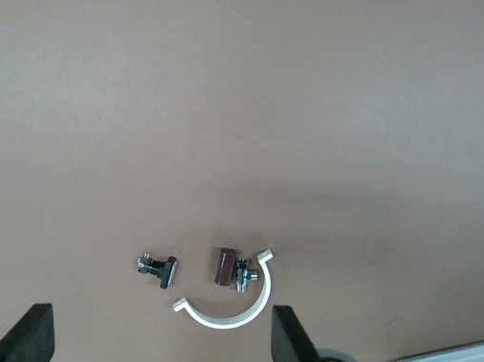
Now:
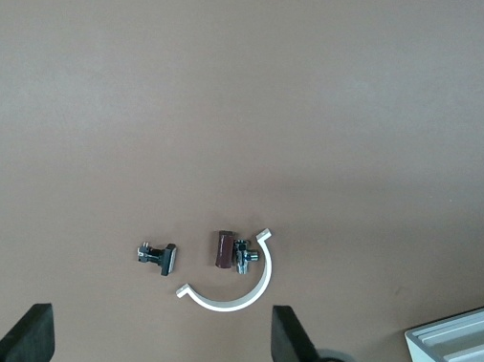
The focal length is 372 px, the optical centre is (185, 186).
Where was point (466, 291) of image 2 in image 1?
[460, 326]
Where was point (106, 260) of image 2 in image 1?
[106, 268]
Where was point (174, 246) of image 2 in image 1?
[175, 260]
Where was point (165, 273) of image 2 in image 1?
[164, 286]
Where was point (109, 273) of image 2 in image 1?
[107, 281]
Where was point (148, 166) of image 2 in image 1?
[156, 178]
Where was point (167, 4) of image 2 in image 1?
[189, 18]
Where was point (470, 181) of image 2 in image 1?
[472, 217]
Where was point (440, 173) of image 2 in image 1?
[444, 207]
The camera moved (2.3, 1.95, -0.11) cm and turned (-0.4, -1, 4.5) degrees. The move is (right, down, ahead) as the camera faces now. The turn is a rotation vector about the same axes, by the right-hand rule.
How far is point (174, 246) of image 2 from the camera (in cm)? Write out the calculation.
Same point in image 1: (175, 260)
Lens distortion: small
Corrected for the turn = (175, 260) rotated by (0.4, 1, -4.5) degrees = (187, 258)
Parallax in x = 187 − 174 = 13 px
Pixels from centre = 187 − 185 = 2 px
Depth = (focal length × move right − pixels from centre × move ahead) ÷ parallax = (372 × 2.3 − 2 × (-0.11)) ÷ 13 = (855.6 − (-0.22)) ÷ 13 = 855.82 ÷ 13 = 65.8 cm
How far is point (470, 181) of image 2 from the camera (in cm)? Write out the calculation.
Same point in image 1: (472, 217)
Lens distortion: small
Corrected for the turn = (472, 217) rotated by (0.4, 1, -4.5) degrees = (484, 192)
Parallax in x = 484 − 470 = 14 px
Pixels from centre = 484 − 185 = 299 px
Depth = (focal length × move right − pixels from centre × move ahead) ÷ parallax = (372 × 2.3 − 299 × (-0.11)) ÷ 14 = (855.6 − (-32.89)) ÷ 14 = 888.49 ÷ 14 = 63.5 cm
